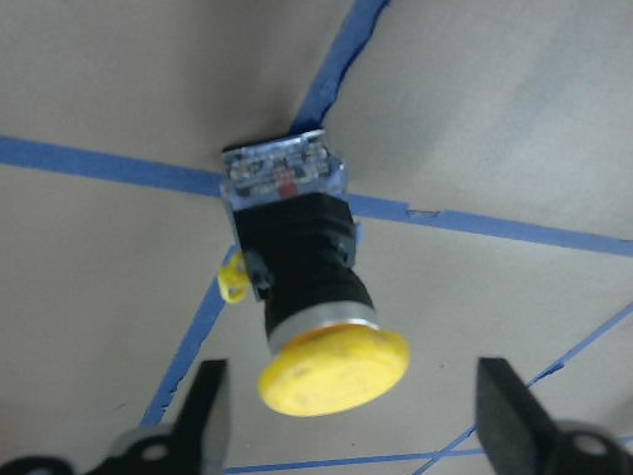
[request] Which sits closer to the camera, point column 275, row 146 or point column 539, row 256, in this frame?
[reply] point column 275, row 146
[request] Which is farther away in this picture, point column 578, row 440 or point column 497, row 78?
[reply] point column 497, row 78
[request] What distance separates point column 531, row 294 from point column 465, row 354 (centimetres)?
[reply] about 5.6 cm
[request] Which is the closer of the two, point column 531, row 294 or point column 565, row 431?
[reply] point column 565, row 431
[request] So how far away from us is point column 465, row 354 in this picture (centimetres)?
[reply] about 33.0 cm
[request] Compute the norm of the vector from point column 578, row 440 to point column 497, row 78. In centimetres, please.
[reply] about 11.4 cm
